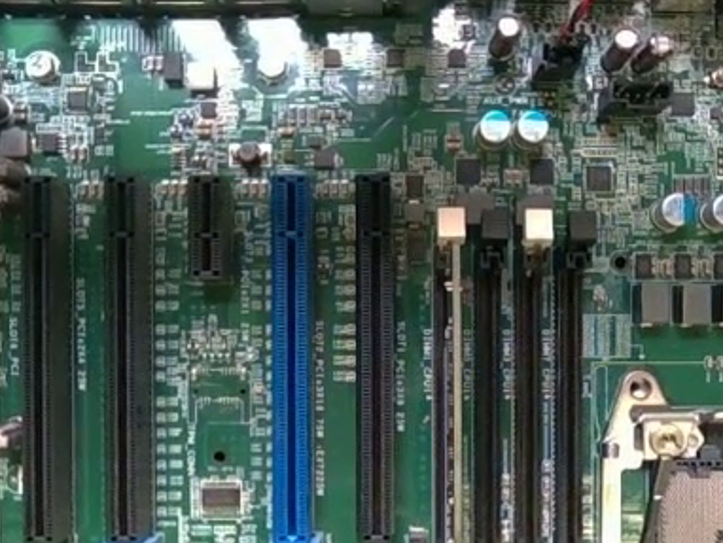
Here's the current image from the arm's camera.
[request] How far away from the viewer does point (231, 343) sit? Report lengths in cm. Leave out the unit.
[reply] 19.1
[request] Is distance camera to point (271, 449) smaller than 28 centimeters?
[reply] Yes.
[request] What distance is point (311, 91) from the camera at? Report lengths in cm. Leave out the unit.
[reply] 19.7
